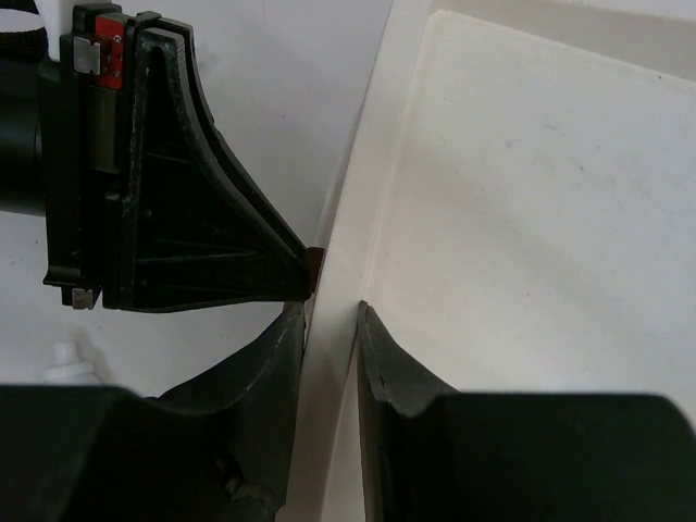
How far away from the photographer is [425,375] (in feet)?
0.280

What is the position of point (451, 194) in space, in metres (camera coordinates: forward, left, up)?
(0.164, -0.040, 0.028)

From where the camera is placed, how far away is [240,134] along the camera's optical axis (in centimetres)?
40.9

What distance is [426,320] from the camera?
0.154 m

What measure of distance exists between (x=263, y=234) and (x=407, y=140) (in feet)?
0.227

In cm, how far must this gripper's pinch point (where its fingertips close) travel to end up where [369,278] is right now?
1.9

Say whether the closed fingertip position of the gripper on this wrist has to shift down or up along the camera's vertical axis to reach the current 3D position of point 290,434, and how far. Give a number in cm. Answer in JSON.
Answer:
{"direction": "down", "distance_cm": 2.7}

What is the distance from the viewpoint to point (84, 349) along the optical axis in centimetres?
35.6

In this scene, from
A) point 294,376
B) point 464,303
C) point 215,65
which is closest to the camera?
point 294,376

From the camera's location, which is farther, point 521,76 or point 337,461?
point 521,76

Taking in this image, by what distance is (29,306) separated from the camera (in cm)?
35.7

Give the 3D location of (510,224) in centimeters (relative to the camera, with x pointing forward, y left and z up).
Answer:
(16.6, -6.3, 1.7)

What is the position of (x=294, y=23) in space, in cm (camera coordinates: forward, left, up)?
(43.8, 5.6, 25.3)

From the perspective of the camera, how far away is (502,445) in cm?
3.1

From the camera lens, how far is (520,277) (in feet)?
0.532

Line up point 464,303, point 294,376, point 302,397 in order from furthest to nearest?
point 464,303
point 302,397
point 294,376

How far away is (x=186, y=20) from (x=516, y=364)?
0.449 m

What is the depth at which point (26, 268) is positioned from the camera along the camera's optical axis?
1.188ft

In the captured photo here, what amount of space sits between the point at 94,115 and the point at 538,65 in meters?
0.171

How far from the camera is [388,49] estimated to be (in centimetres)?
16.5

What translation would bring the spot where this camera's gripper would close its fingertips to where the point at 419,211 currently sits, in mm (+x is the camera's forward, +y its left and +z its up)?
(12, -33, 38)

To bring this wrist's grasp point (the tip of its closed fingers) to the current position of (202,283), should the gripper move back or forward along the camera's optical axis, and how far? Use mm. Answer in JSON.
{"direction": "forward", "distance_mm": 26}

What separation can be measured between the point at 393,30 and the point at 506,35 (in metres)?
0.052

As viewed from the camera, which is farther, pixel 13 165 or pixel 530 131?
pixel 530 131

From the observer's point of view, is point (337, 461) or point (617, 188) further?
point (617, 188)

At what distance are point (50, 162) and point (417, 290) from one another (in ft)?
0.413
